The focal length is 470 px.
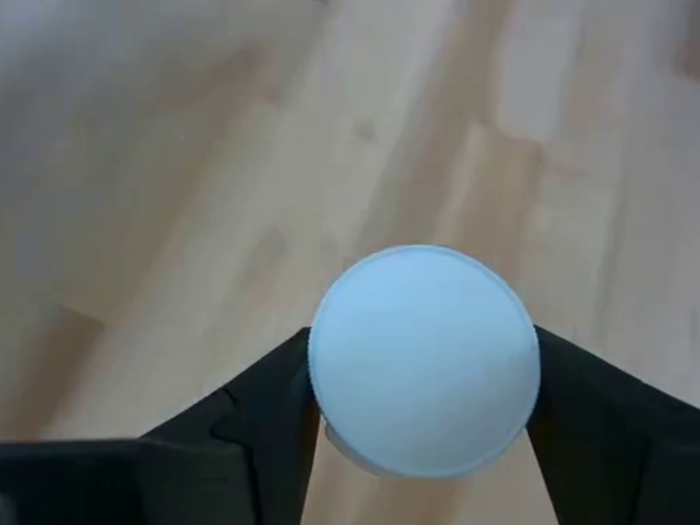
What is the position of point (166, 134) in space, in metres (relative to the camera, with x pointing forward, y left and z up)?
(0.273, 0.104, 0.073)

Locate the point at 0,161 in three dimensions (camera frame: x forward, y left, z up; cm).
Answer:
(26.8, 19.3, 5.6)

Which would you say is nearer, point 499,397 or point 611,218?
point 499,397

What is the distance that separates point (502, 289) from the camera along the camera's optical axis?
9.5 centimetres

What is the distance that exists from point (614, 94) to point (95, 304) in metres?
0.313

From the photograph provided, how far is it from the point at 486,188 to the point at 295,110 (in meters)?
0.119

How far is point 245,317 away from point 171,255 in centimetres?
5.2

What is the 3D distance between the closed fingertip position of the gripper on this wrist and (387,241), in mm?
138

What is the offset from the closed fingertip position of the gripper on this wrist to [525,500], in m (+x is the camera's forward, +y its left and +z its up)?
(0.085, -0.059, -0.080)

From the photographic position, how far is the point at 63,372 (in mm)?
220

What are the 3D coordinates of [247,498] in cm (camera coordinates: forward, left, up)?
(6.2, 1.3, -3.1)

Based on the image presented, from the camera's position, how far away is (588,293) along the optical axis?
0.752 feet

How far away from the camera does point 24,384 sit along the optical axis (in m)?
0.219

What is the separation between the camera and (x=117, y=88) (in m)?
0.288

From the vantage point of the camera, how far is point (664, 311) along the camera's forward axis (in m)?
0.225

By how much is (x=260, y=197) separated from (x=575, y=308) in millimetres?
171

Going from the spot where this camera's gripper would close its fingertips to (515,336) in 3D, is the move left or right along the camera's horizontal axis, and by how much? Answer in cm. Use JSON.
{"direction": "right", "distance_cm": 1.7}

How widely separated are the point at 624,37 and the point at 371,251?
226mm

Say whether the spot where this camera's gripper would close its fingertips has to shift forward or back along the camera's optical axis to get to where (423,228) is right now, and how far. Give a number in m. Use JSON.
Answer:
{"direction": "forward", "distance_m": 0.137}

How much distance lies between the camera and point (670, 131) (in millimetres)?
267

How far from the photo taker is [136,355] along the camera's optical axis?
223 mm

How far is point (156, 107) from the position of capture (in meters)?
0.281

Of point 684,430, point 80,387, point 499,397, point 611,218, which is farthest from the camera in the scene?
point 611,218

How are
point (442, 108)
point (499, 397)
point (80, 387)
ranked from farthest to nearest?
point (442, 108), point (80, 387), point (499, 397)

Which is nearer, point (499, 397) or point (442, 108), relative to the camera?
point (499, 397)

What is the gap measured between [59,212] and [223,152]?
0.298 feet

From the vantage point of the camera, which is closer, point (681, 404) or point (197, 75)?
point (681, 404)
